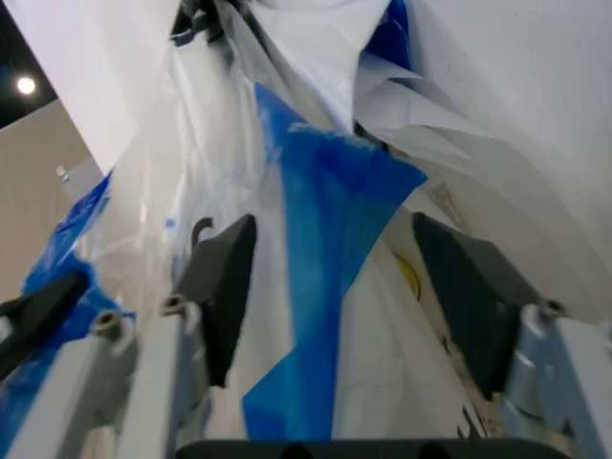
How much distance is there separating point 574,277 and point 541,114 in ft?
0.21

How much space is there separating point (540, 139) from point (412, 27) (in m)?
0.08

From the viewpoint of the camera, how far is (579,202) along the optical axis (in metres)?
0.15

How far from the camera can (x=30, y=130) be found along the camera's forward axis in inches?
79.36

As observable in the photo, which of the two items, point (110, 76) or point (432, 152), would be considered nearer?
point (432, 152)

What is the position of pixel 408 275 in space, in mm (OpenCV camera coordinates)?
(81, 27, 240)

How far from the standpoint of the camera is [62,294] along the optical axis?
0.17 metres

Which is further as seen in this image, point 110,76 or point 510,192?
point 110,76

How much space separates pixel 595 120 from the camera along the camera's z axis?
0.14 metres

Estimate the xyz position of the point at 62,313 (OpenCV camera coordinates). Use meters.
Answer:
(-0.132, 0.034, 0.168)

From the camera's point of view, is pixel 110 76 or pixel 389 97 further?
pixel 110 76

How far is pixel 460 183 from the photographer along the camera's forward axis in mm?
178

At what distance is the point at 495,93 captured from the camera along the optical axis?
0.545 ft

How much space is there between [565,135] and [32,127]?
2714 mm

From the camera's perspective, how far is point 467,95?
176 millimetres

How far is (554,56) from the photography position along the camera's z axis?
14.6 cm

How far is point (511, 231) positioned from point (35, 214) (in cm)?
249.0
